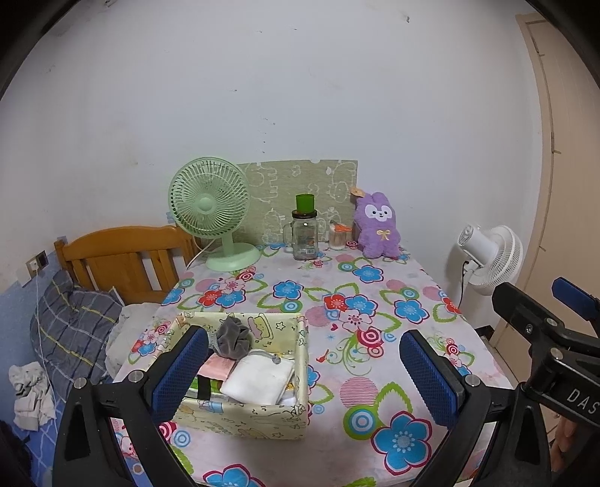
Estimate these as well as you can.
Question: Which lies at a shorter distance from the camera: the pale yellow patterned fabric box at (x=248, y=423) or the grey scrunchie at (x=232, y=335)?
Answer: That's the pale yellow patterned fabric box.

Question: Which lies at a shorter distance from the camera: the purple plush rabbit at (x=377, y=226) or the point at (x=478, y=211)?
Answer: That's the purple plush rabbit at (x=377, y=226).

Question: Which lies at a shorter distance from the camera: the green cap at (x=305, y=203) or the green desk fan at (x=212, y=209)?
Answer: That's the green desk fan.

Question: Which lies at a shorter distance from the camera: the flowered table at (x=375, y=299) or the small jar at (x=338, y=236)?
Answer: That's the flowered table.

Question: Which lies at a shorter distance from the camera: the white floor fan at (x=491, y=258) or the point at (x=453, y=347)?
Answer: That's the point at (x=453, y=347).

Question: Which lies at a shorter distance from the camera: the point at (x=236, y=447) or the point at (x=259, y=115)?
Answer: That's the point at (x=236, y=447).

